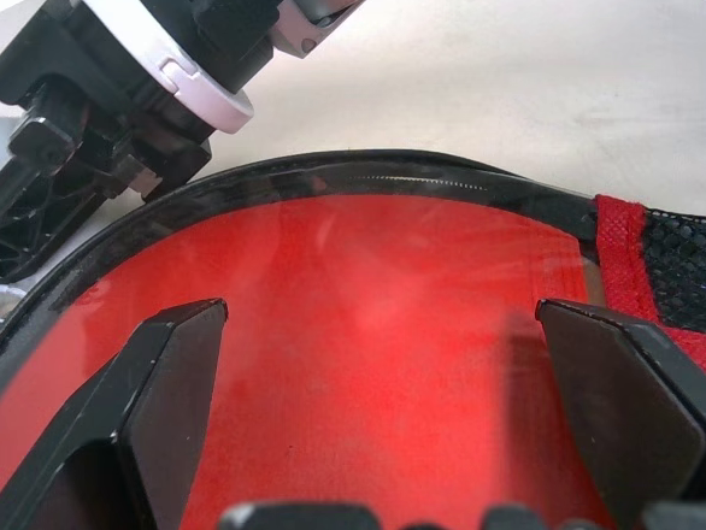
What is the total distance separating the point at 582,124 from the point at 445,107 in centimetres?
5.8

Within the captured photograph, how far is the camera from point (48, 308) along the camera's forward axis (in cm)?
13.0

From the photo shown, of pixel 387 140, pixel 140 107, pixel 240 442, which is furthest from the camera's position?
pixel 387 140

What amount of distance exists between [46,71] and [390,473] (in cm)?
12.5

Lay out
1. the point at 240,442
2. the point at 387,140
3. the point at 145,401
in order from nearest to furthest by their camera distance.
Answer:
the point at 145,401 → the point at 240,442 → the point at 387,140

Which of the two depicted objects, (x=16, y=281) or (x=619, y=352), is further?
(x=16, y=281)

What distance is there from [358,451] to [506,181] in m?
0.082

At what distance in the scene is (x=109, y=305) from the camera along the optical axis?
13.3 centimetres

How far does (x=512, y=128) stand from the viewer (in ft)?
0.652

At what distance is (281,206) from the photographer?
0.146 metres

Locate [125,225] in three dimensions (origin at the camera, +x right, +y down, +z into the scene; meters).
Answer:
(-0.066, -0.011, 0.138)

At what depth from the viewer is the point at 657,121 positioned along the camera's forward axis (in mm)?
190

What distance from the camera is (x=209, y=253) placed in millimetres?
140

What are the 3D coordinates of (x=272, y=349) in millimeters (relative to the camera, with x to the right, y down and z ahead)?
(-20, 21, 117)

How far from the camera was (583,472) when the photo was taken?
0.293ft

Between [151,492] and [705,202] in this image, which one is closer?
[151,492]

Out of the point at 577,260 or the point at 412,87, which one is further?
the point at 412,87

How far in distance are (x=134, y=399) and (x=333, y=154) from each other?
10.0cm

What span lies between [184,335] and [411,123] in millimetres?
161

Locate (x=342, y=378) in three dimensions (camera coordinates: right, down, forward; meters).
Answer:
(-0.002, 0.026, 0.109)

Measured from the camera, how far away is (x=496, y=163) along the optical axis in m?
0.183

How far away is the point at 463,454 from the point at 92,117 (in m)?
0.129

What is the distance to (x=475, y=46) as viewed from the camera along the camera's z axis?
0.839ft
